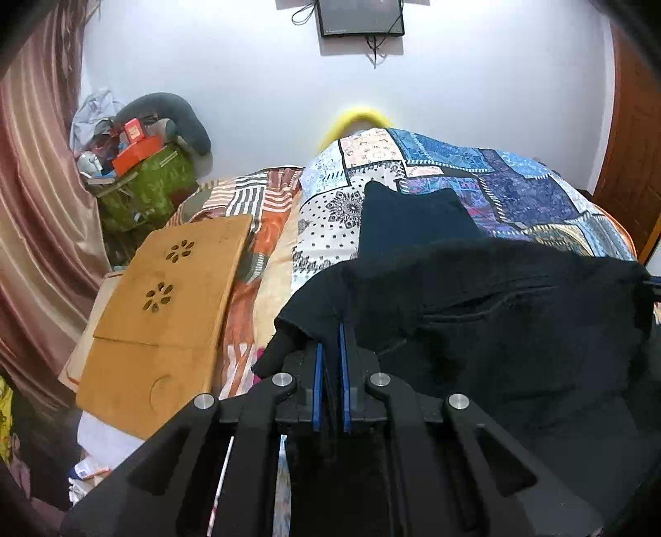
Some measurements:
Could you estimate how far the spot at pixel (x=498, y=102) is from the camera?
A) 724 millimetres B) 1040 millimetres
=> B
Could you estimate how far the patchwork bedspread at (x=474, y=165) is from the camera?
A) 543 millimetres B) 1058 millimetres C) 4021 millimetres D) 2063 millimetres
=> A
Could you estimate how far the grey neck pillow at (x=180, y=113) is from the camera?
A) 302 millimetres B) 961 millimetres C) 169 millimetres D) 538 millimetres
=> B
Could you estimate how far the spot at pixel (x=433, y=278) is from the camera?
A) 840 millimetres B) 255 millimetres C) 463 millimetres D) 141 millimetres
=> D
Could you estimate how far the wooden lap tray at (x=165, y=313) is from the camera?
A) 786 millimetres B) 188 millimetres C) 385 millimetres
=> C
Could you estimate how far the spot at pixel (x=131, y=170) is from the camera?
A) 1309 millimetres B) 838 millimetres
=> B
